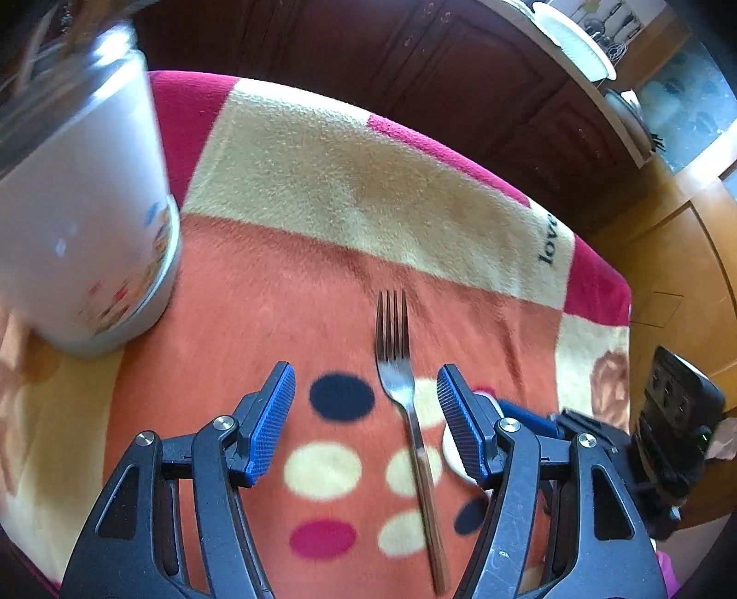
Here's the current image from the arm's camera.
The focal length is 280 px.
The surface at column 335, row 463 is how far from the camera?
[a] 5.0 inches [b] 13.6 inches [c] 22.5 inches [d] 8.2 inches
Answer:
a
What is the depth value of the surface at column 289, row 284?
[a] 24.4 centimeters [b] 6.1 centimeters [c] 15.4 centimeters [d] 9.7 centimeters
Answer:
c
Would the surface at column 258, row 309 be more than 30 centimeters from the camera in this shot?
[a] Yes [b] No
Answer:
b
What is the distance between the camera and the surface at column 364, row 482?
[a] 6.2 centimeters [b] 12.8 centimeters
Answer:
b
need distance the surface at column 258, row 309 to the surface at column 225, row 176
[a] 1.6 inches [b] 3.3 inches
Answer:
b
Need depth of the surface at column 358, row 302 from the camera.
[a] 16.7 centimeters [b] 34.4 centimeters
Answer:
a
